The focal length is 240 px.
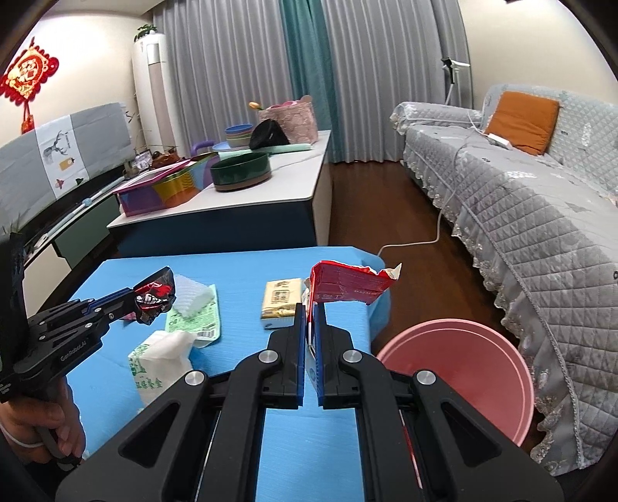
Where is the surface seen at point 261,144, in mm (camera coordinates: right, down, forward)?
(-165, -380, 755)

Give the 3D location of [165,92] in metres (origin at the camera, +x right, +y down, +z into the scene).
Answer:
(-1.269, -1.428, 1.443)

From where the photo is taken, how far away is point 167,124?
1.59 metres

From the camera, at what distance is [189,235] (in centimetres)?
46.7

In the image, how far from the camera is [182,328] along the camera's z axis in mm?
308

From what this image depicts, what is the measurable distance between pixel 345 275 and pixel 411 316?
620 mm

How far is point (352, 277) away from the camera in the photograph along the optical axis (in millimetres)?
137

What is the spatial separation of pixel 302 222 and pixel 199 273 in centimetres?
22.0

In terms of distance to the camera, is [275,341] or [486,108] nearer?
[275,341]

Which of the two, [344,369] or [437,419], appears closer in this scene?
[437,419]

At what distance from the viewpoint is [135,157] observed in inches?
56.31

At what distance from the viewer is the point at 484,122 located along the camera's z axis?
1.16 meters

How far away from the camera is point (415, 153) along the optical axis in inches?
49.04

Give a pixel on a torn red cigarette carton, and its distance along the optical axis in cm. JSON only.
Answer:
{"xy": [348, 288], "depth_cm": 14.2}

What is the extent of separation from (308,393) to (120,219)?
655 mm

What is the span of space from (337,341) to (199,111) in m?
2.57

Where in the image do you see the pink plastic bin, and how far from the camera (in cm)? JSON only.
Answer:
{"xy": [464, 371], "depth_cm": 30.4}

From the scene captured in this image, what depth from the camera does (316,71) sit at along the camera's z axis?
1.59m

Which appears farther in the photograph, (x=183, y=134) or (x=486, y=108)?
(x=183, y=134)
